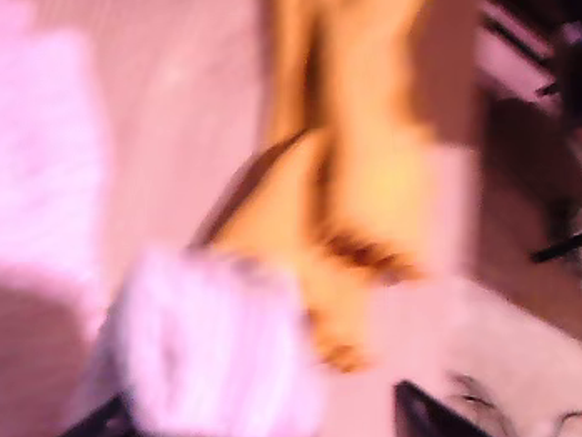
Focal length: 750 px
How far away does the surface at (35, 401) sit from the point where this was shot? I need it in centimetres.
19.9 centimetres.
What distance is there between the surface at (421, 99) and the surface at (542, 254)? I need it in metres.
1.655 metres.
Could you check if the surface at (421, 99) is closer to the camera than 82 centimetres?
Yes.
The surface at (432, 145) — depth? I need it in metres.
0.391 metres.
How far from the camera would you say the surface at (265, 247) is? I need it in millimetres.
265 millimetres.
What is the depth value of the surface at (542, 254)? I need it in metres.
1.948 metres.
